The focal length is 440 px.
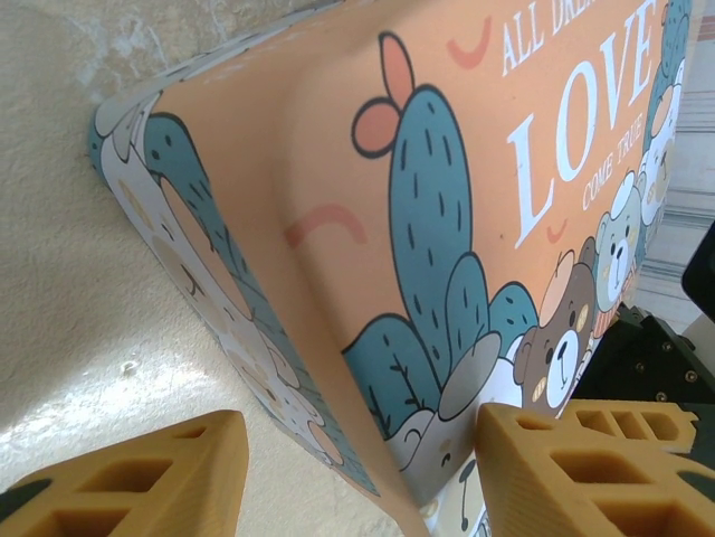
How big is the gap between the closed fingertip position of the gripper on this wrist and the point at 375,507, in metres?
0.148

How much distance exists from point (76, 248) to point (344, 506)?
0.160m

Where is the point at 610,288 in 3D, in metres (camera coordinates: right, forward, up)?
(0.085, 0.144, -0.007)

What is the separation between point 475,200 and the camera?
7.5cm

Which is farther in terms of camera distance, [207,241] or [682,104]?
[682,104]

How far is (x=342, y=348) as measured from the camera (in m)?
0.062

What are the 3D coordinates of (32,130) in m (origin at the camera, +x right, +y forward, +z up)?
(-0.064, 0.086, 0.027)

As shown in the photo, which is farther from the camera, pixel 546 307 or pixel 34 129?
pixel 546 307

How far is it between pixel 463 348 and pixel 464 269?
16 mm

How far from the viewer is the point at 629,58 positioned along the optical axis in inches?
4.38

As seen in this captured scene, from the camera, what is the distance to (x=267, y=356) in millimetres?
89

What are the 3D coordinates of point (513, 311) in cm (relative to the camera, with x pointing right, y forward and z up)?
(3.5, 9.5, -0.9)

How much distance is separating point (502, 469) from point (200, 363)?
0.282ft

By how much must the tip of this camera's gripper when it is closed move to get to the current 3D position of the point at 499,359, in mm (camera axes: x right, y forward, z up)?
(30, 2, 15)

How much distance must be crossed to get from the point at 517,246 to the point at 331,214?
0.051 meters

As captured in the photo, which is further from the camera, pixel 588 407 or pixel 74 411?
pixel 588 407

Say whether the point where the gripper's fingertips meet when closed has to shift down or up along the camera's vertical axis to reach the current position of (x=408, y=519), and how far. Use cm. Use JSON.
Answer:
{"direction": "down", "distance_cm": 1.9}

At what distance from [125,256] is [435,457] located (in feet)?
0.272

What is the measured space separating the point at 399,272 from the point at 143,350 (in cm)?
8.1

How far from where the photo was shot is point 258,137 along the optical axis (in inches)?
2.07

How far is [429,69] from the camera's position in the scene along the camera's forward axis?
6.1cm

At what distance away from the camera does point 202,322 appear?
4.84 inches

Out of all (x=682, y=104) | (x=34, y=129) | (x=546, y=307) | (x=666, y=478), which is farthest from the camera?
(x=682, y=104)

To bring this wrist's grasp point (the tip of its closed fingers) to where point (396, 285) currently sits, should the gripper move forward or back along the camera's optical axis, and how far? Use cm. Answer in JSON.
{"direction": "back", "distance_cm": 2.9}

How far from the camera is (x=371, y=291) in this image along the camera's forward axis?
0.061 metres

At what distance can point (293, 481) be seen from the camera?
167 mm

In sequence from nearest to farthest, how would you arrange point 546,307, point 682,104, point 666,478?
point 666,478 → point 546,307 → point 682,104
